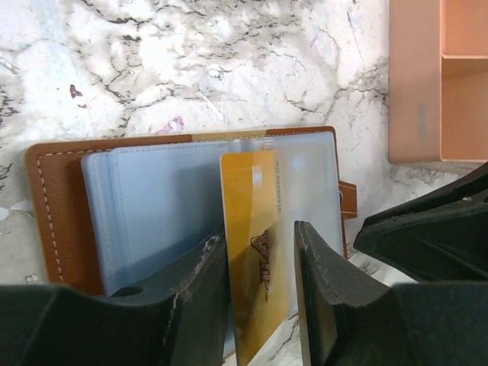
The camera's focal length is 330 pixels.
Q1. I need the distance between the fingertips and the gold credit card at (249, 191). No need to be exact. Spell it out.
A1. Twenty-three millimetres.

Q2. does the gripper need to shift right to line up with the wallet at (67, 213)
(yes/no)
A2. No.

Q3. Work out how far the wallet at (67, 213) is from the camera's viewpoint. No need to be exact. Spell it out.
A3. One hundred six millimetres.

